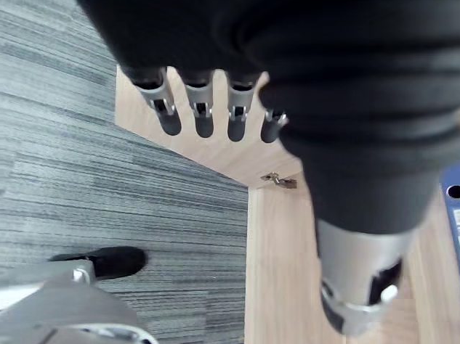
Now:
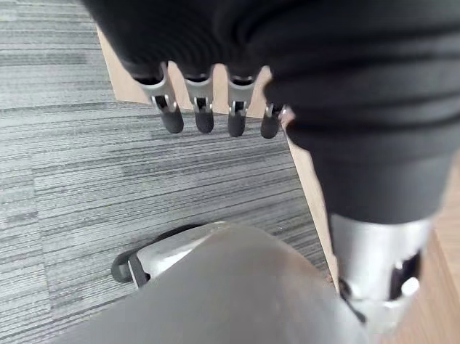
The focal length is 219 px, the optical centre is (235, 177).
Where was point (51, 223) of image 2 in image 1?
[11, 204]
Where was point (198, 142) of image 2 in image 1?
[170, 178]
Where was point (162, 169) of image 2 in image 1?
[129, 190]
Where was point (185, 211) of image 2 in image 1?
[132, 234]
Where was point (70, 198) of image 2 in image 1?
[38, 189]
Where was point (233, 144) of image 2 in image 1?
[201, 189]
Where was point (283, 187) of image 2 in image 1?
[229, 241]
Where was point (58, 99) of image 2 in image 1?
[67, 104]
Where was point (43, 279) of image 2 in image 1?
out of view
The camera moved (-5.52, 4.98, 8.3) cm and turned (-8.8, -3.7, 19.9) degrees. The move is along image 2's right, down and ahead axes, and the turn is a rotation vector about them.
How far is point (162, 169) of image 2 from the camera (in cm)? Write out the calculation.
Same point in image 1: (129, 190)
Lens distortion: small
With the camera's turn undone = (129, 190) rotated by (8.8, 3.7, -19.9) degrees = (151, 189)
Parallax in y = 189 - 169 = 20 px
Pixels from centre = 189 - 177 = 12 px
Depth = (focal length * move down - pixels from centre * move ahead) / parallax = (219 * 4.98 - 12 * 8.3) / 20 = (1090.62 - 99.6) / 20 = 991.02 / 20 = 49.6 cm
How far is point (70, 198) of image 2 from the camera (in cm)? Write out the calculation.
Same point in image 1: (38, 189)
Lens distortion: small
With the camera's turn undone = (38, 189) rotated by (8.8, 3.7, -19.9) degrees = (74, 216)
Parallax in y = 216 - 198 = 18 px
Pixels from centre = 216 - 177 = 39 px
Depth = (focal length * move down - pixels from centre * move ahead) / parallax = (219 * 4.98 - 39 * 8.3) / 18 = (1090.62 - 323.7) / 18 = 766.92 / 18 = 42.6 cm
